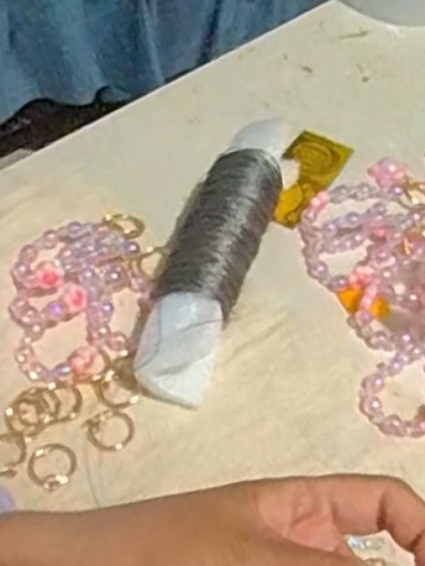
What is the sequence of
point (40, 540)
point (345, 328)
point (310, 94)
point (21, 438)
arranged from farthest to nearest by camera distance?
point (310, 94) → point (345, 328) → point (21, 438) → point (40, 540)

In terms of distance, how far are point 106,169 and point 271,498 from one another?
0.902 ft

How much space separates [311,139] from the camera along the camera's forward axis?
531 mm

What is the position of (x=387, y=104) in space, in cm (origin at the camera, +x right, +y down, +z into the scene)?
(12.4, -12.6, 56.8)

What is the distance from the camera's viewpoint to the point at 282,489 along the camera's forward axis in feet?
0.973

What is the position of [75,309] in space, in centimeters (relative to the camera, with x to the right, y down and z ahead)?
(-7.2, 1.5, 43.1)

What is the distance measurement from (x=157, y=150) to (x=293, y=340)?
163 millimetres

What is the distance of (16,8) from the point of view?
3.284ft

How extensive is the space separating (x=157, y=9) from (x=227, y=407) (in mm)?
798

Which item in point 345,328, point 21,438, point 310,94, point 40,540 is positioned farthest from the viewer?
point 310,94

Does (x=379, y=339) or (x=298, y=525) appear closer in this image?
(x=298, y=525)

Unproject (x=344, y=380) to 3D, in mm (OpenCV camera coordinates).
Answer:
(70, 52, 419)

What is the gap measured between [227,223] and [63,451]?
14.9cm

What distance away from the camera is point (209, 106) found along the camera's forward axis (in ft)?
1.817

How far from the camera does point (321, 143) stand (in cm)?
53.1

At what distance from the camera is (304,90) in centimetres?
57.2

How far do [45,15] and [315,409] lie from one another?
0.776m

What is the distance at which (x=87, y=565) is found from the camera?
27.0 centimetres

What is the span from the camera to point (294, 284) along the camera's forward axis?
0.458m

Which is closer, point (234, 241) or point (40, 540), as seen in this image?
point (40, 540)

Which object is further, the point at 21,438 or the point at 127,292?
the point at 127,292

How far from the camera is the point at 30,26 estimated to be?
1.028 meters

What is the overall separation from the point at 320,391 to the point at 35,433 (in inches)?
5.76
